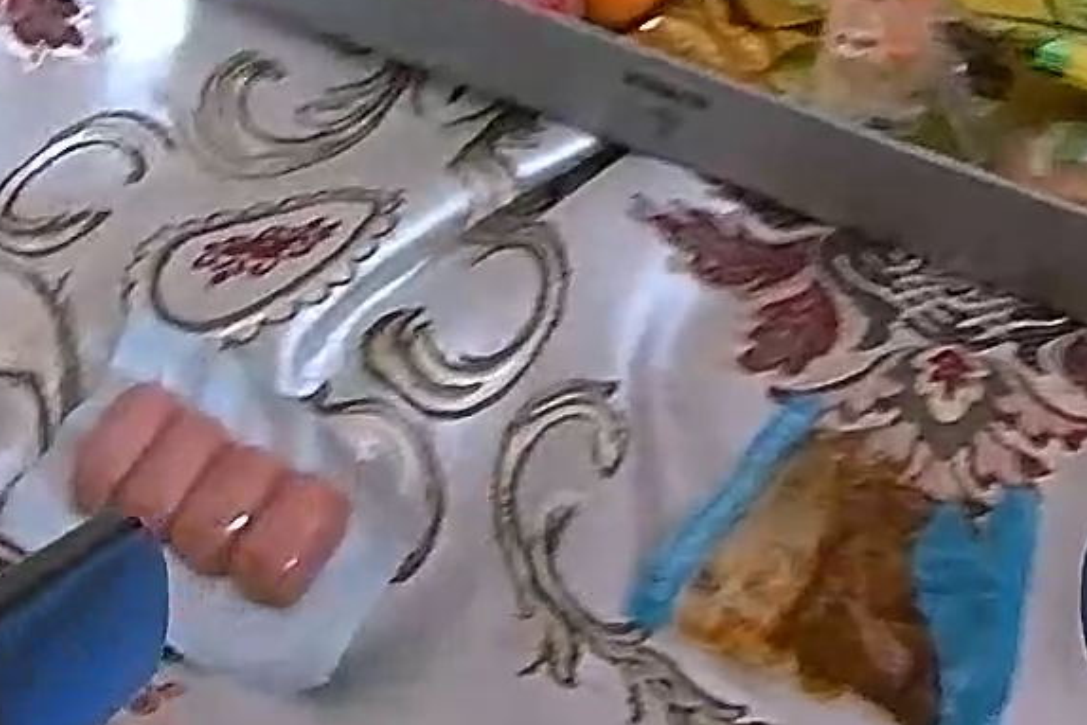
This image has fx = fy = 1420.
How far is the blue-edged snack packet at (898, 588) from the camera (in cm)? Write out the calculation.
True size ~ 8.2 cm
Opposite edges: (711, 498), (1018, 646)
Size in pixels = sqrt((1018 - 711)**2 + (646 - 498)**2) = 341 px
Depth = focal length * true size / size in pixels = 1420 * 8.2 / 341 = 34.1 cm
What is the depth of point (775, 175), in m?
0.392
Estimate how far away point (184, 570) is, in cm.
29.8
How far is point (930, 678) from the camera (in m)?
0.306
